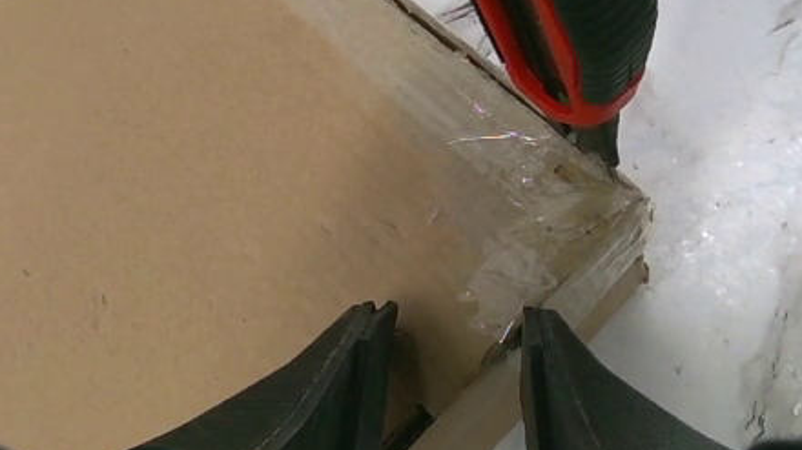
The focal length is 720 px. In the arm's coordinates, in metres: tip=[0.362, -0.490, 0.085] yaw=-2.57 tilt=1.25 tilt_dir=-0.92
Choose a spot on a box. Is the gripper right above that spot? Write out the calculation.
Box: at (186, 139)
Spot straight below the gripper: (455, 325)
Error right in the image ~ -0.070 m
Error up in the image ~ 0.051 m
Image right, in the arm's axes = (cos(yaw), sin(yaw)) = (cos(-2.57), sin(-2.57)) = (-0.841, -0.541)
Image up, in the arm's axes = (-sin(yaw), cos(yaw)) = (0.541, -0.841)
Move = error right * image right + error up * image up = -0.070 * (-0.841, -0.541) + 0.051 * (0.541, -0.841) = (0.086, -0.005) m
Goal = tip + move = (0.362, -0.490) + (0.086, -0.005) = (0.448, -0.495) m
Length of the move = sqrt(0.086**2 + (-0.005)**2) = 0.086 m
Lined up (within 0.02 m)? 0.086 >= 0.02, so no
